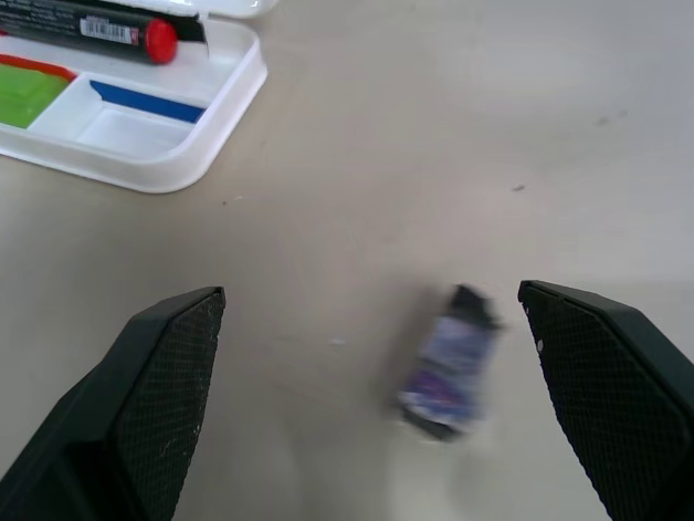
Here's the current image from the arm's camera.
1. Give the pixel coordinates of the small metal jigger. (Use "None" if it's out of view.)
None
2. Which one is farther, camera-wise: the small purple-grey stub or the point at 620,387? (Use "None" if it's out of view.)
Of the small purple-grey stub and the point at 620,387, the one farther from the camera is the small purple-grey stub.
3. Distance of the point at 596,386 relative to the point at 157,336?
Straight-line distance, the point at 157,336 to the point at 596,386: 7.4cm.
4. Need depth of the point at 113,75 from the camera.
The point at 113,75 appears at a camera distance of 20.8cm.
